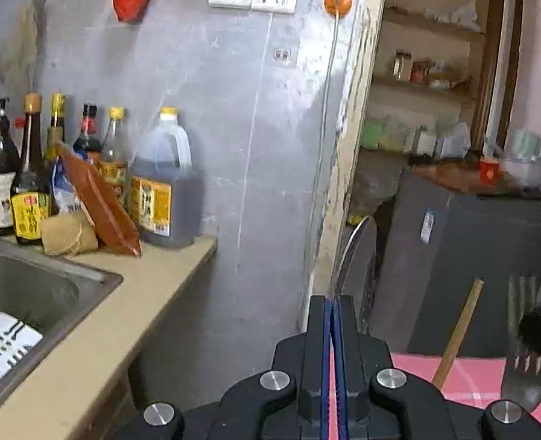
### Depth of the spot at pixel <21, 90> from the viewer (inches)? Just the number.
26.6

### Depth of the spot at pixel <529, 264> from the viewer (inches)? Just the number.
41.9

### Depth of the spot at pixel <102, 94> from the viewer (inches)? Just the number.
28.1

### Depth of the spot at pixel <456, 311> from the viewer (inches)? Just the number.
44.2

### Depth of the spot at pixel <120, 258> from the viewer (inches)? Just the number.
24.0

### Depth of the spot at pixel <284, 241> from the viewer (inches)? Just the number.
29.4

